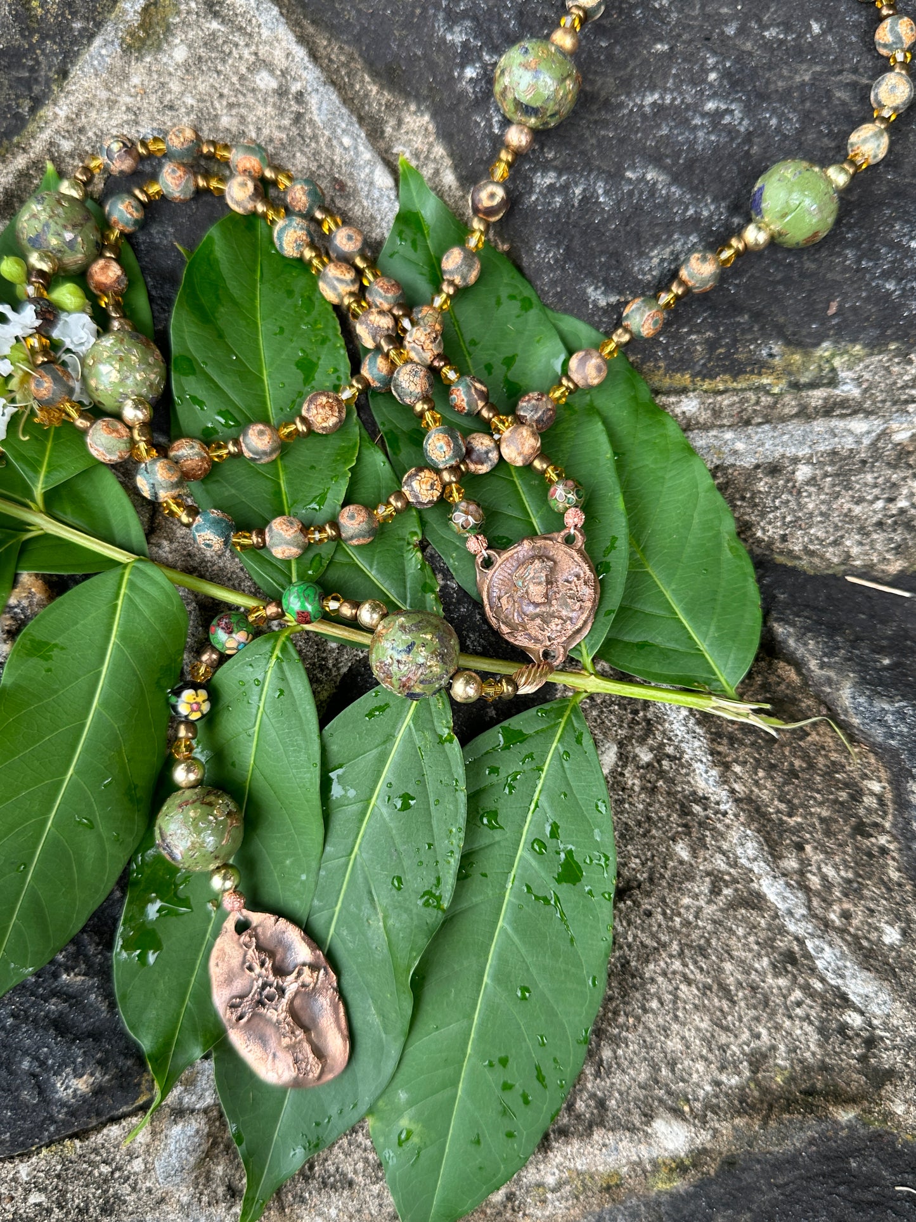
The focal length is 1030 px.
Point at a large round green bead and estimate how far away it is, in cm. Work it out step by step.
Position in the image: (414, 652)
Opposite edges: (369, 657), (458, 649)
Size in the image = √((458 - 369)² + (657 - 649)²) = 89 px
Actual size ≈ 1.6 cm
Distance = focal length · actual size / size in the image = 1030 · 1.6 / 89 = 18.5 cm
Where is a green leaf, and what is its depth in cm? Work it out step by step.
Position in the image: (269, 854)
Opposite edges: (144, 1122), (295, 649)
Size in the image = √((295 - 144)² + (1122 - 649)²) = 497 px
Actual size ≈ 9.1 cm
Distance = focal length · actual size / size in the image = 1030 · 9.1 / 497 = 18.9 cm
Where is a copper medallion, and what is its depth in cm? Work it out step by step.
Position in the image: (279, 1000)
Opposite edges: (234, 912), (319, 1083)
Size in the image = √((319 - 234)² + (1083 - 912)²) = 191 px
Actual size ≈ 3.4 cm
Distance = focal length · actual size / size in the image = 1030 · 3.4 / 191 = 18.3 cm
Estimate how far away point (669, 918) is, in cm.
20.7
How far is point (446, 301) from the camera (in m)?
0.195
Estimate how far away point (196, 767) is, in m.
0.188
